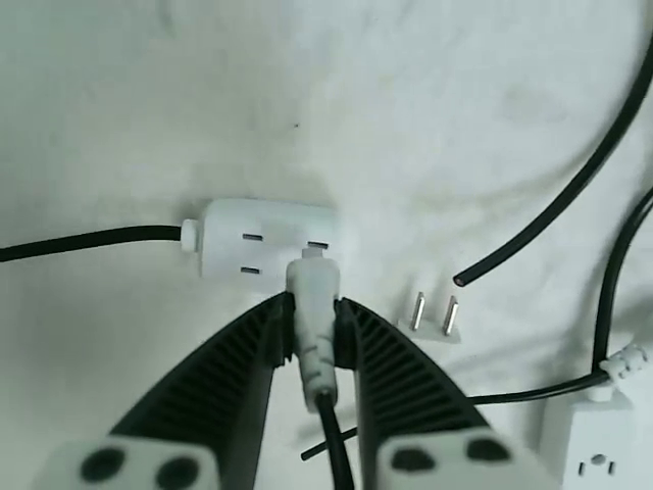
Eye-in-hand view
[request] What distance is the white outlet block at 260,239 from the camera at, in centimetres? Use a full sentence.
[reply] Seen from the camera, the white outlet block at 260,239 lies at a depth of 17.1 centimetres.
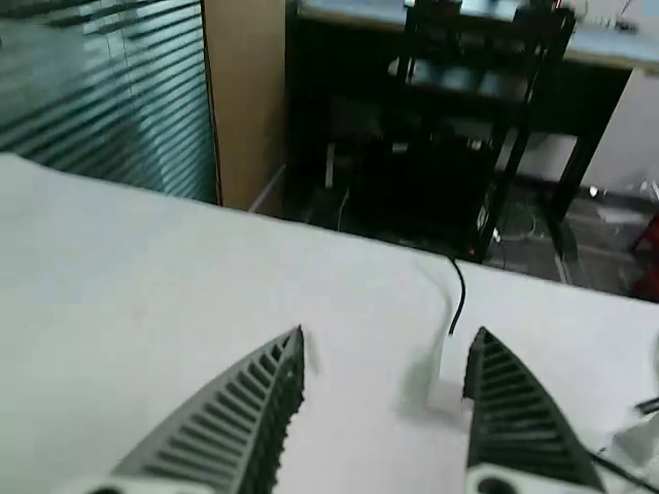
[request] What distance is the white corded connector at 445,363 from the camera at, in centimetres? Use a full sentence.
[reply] Seen from the camera, the white corded connector at 445,363 lies at a depth of 33.1 centimetres.
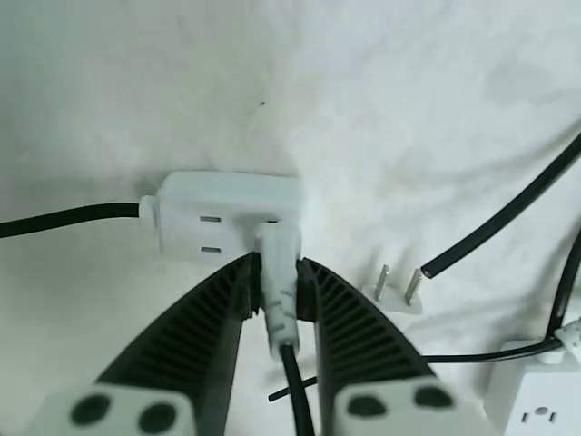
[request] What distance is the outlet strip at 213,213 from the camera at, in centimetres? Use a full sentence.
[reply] Seen from the camera, the outlet strip at 213,213 lies at a depth of 14.2 centimetres.
